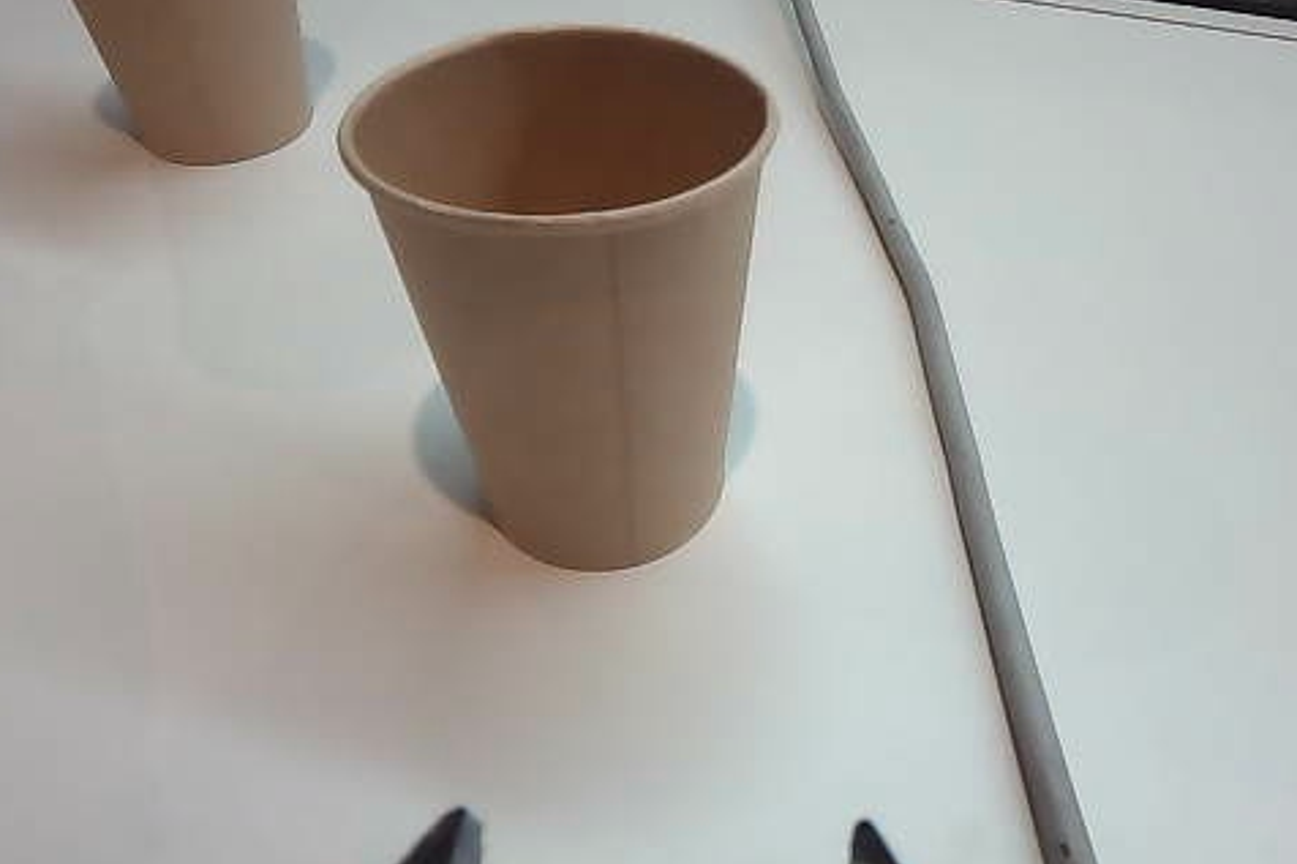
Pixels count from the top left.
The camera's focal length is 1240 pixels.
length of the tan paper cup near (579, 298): 10.8 cm.
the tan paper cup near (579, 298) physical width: 6.5 cm.
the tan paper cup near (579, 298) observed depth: 20.6 cm.
